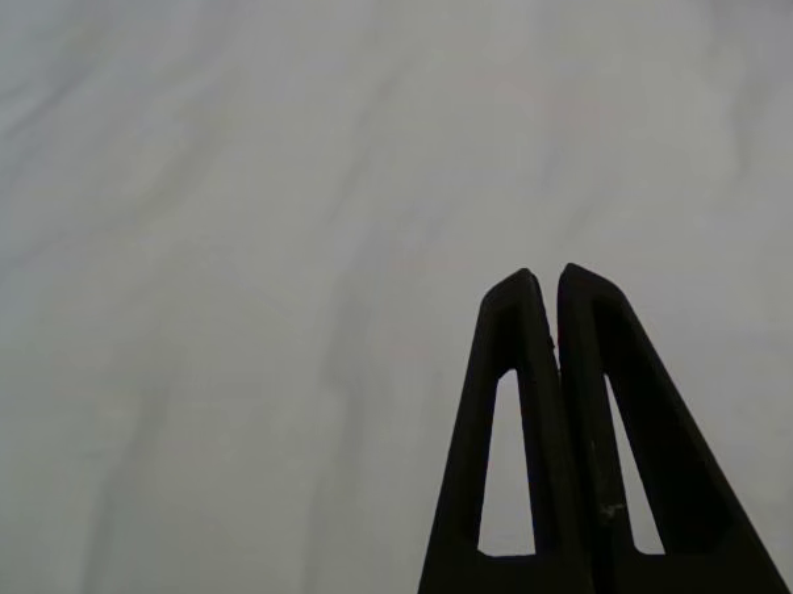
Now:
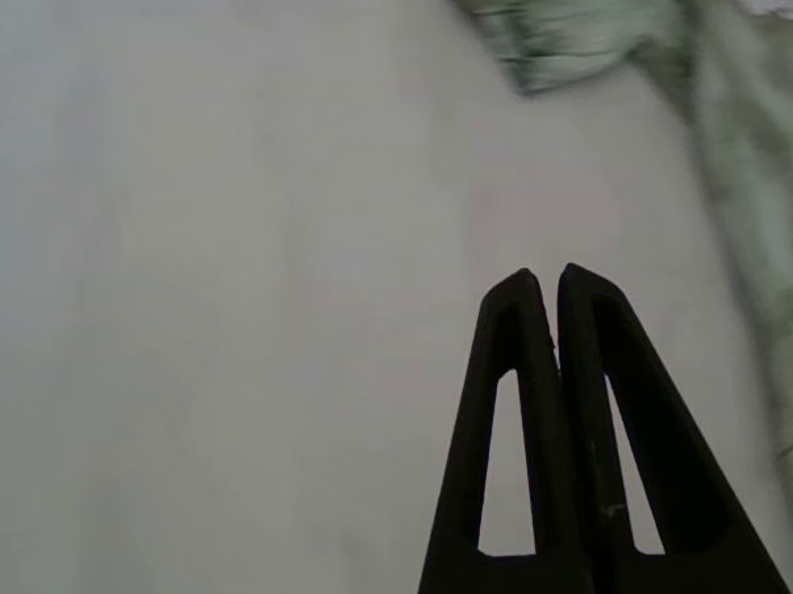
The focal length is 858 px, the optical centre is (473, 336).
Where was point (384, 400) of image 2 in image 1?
[632, 246]
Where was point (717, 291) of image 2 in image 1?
out of view
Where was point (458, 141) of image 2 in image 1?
[737, 38]
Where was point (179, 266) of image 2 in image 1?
[456, 117]
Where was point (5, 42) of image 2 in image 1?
out of view
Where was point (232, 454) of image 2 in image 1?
[477, 273]
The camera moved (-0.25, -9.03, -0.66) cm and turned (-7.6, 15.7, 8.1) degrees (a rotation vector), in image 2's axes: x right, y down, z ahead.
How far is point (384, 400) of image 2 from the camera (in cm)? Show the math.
Same point in image 1: (632, 246)
Lens distortion: small
With the camera's turn undone = (632, 246) rotated by (7.6, -15.7, -8.1) degrees = (374, 125)
Shift in y = 125 - 400 = -275 px
Pixels from centre = 125 - 336 = -211 px
Depth = (focal length × move down - pixels from centre × move ahead) / shift = (858 × (-9.03) - (-211) × (-0.66)) / (-275) = (-7747.74 - 139.26) / (-275) = -7887 / (-275) = 28.7 cm
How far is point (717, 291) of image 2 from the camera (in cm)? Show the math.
Same point in image 1: out of view, so can't triangulate
Estimated depth ≈ 31.1 cm
